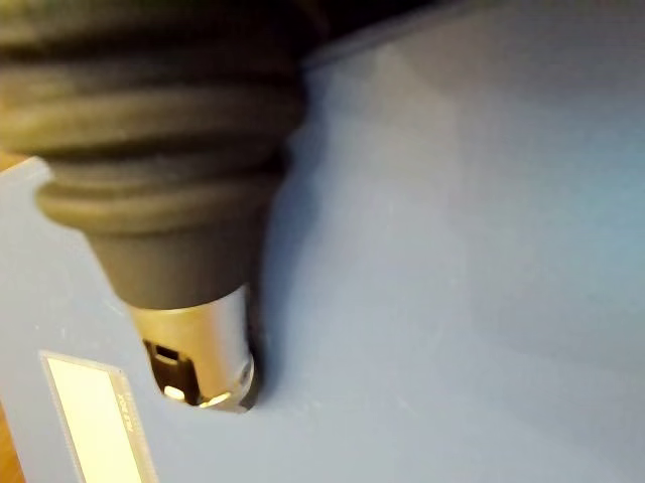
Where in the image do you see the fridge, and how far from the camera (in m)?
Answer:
not in this picture
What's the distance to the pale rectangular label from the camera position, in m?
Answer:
about 0.170 meters
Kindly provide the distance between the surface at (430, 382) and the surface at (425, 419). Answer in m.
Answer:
about 0.011 meters
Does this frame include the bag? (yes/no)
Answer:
no
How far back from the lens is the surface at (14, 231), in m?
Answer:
about 0.155 meters
